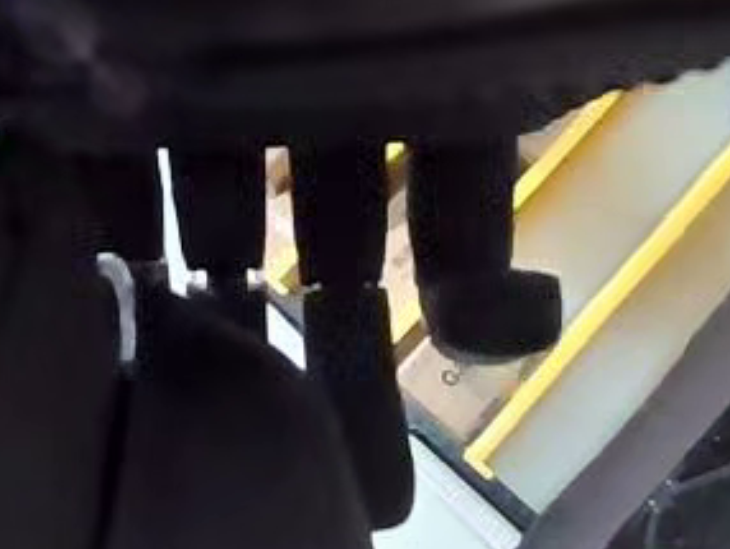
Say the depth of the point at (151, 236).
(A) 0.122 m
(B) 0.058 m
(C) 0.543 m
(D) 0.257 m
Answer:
A
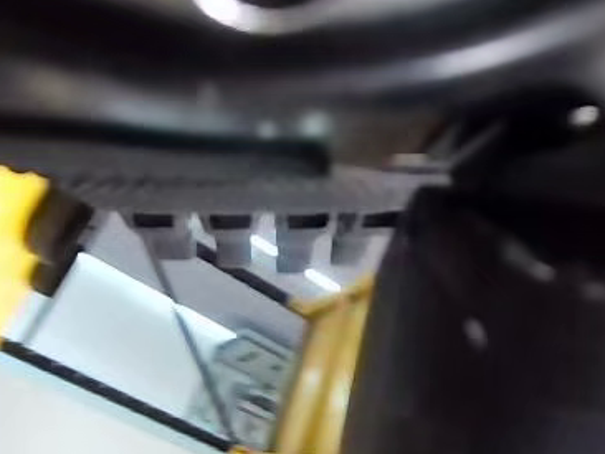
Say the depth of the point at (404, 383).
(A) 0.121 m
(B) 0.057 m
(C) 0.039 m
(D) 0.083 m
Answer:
B
